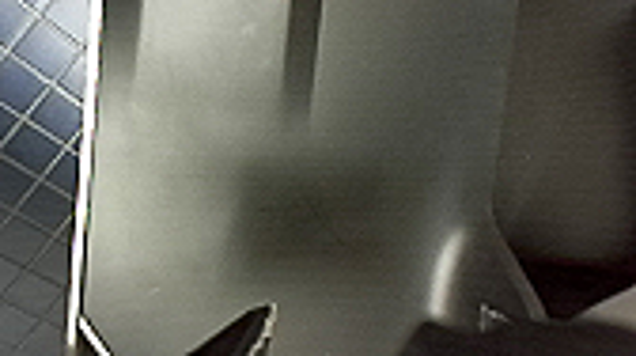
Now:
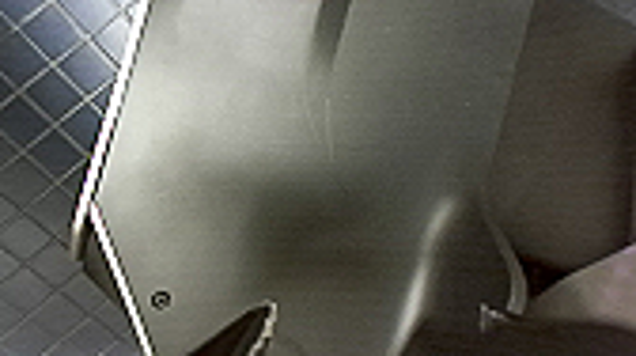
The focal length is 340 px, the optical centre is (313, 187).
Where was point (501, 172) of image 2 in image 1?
[508, 171]
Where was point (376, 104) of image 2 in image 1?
[364, 140]
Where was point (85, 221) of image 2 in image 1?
[81, 332]
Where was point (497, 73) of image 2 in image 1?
[491, 76]
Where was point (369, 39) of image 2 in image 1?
[345, 71]
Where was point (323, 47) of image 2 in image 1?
[296, 92]
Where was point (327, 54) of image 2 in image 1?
[302, 99]
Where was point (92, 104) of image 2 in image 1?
[72, 150]
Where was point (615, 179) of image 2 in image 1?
[629, 151]
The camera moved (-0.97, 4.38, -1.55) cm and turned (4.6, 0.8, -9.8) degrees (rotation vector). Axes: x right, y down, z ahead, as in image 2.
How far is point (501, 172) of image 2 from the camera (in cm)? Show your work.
Same point in image 1: (508, 171)
Lens distortion: small
Corrected for the turn = (508, 171) rotated by (-4.6, -0.8, 9.8) degrees = (500, 231)
Disparity in y = 231 - 172 = 59 px
Pixels from centre = 231 - 187 = 44 px
Depth = (focal length * move down - pixels from centre * move ahead) / disparity = (340 * 4.38 - 44 * (-1.55)) / 59 = (1489.2 - (-68.2)) / 59 = 1557.4 / 59 = 26.4 cm
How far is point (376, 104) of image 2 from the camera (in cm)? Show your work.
Same point in image 1: (364, 140)
Lens distortion: small
Corrected for the turn = (364, 140) rotated by (-4.6, -0.8, 9.8) degrees = (364, 176)
Disparity in y = 176 - 104 = 72 px
Pixels from centre = 176 - 187 = -11 px
Depth = (focal length * move down - pixels from centre * move ahead) / disparity = (340 * 4.38 - (-11) * (-1.55)) / 72 = (1489.2 - 17.05) / 72 = 1472.15 / 72 = 20.4 cm
